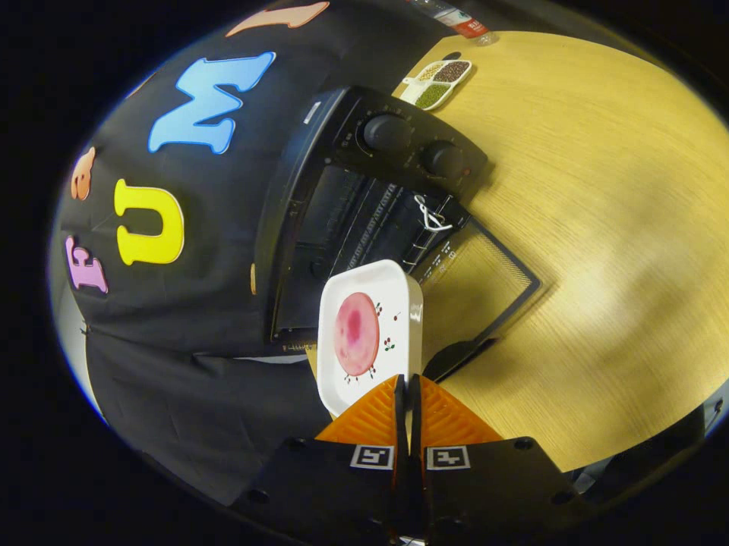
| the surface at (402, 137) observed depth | 163 mm |
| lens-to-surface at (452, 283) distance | 264 mm |
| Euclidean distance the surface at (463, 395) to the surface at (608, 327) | 180 mm |
